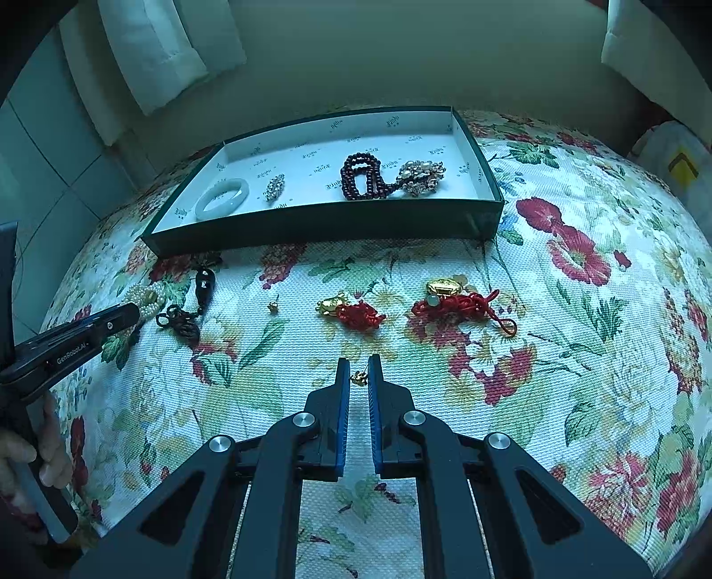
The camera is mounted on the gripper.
[request] Depth of the floral cloth at (579, 356) from the viewer? In millimetres, please. Format: JSON
[reply] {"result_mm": 121}
[request] Which has more distance from the camera: the spot at (403, 490) or the tiny gold stud at (273, 306)? Format: JSON
[reply] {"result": "tiny gold stud at (273, 306)"}
[request] Is the spot at (343, 260) less than 100 millimetres from the camera? Format: JSON
[reply] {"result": false}
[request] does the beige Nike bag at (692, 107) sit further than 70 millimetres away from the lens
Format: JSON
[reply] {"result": null}
